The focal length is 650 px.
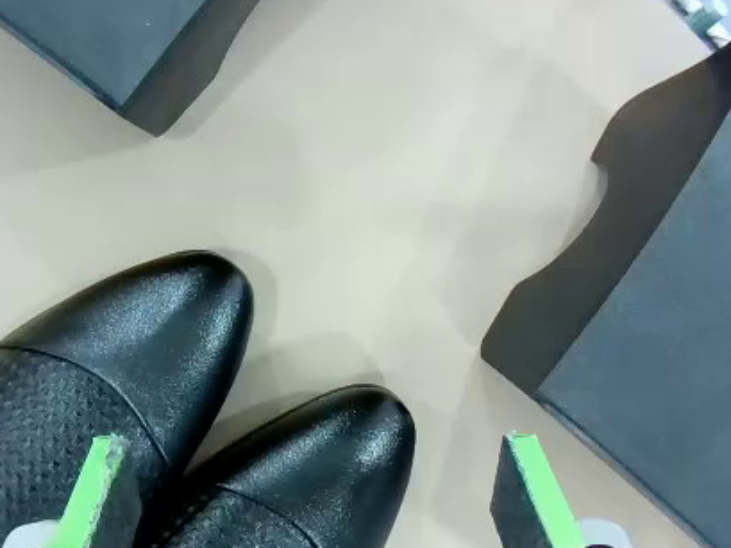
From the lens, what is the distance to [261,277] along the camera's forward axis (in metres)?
0.259

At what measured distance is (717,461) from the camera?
23.5cm

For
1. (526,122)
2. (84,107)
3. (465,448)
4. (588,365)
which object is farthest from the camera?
(526,122)

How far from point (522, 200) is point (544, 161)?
0.081 feet

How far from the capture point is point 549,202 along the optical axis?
0.986ft

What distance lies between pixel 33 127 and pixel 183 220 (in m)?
0.077

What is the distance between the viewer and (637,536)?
0.289 metres

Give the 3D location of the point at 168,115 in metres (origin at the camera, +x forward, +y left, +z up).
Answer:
(0.244, 0.077, 0.064)

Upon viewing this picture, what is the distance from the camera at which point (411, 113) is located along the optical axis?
0.287 metres

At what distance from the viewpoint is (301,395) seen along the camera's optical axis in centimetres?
25.7

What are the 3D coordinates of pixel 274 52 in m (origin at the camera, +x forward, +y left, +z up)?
(0.274, 0.039, 0.098)

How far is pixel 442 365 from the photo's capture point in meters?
0.275

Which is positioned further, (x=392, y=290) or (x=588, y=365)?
(x=392, y=290)

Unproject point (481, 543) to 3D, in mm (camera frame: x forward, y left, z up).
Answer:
(269, -54, -119)

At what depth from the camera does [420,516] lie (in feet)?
0.864

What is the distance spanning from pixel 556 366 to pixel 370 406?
0.069 m

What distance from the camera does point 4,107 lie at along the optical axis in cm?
23.9

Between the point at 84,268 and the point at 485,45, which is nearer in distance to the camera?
the point at 84,268

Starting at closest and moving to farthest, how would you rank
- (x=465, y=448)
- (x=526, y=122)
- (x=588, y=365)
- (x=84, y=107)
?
(x=588, y=365) < (x=84, y=107) < (x=465, y=448) < (x=526, y=122)

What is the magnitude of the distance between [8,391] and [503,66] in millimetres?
261

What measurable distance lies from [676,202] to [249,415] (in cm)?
18.6

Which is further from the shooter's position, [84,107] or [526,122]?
[526,122]

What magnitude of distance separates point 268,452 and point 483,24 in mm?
227
